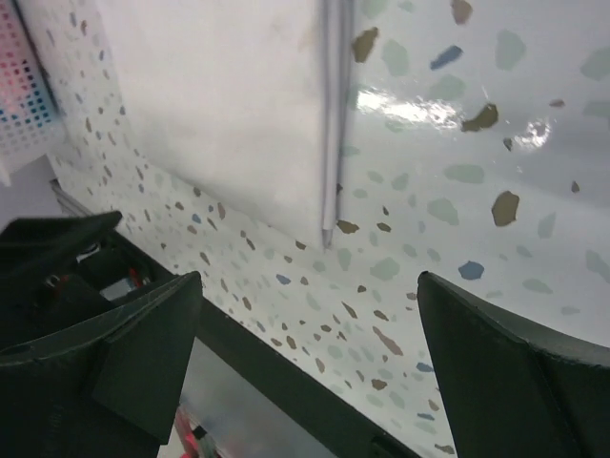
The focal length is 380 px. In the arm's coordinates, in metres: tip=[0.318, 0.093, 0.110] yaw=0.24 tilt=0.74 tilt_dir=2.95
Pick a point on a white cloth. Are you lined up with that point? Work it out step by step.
White cloth: at (233, 85)
Going straight down, the gripper lands at: (425, 189)
Error right in the image ~ -0.145 m
Error up in the image ~ 0.041 m
Image right, in the arm's axes = (cos(yaw), sin(yaw)) = (cos(0.24), sin(0.24)) = (0.971, 0.238)
Image up, in the arm's axes = (-sin(yaw), cos(yaw)) = (-0.238, 0.971)
Move = error right * image right + error up * image up = -0.145 * (0.971, 0.238) + 0.041 * (-0.238, 0.971) = (-0.151, 0.005) m
New position = tip + move = (0.318, 0.093) + (-0.151, 0.005) = (0.167, 0.098) m
Length of the move = sqrt((-0.151)**2 + 0.005**2) = 0.151 m
Lined up (within 0.02 m)? 0.151 >= 0.02, so no
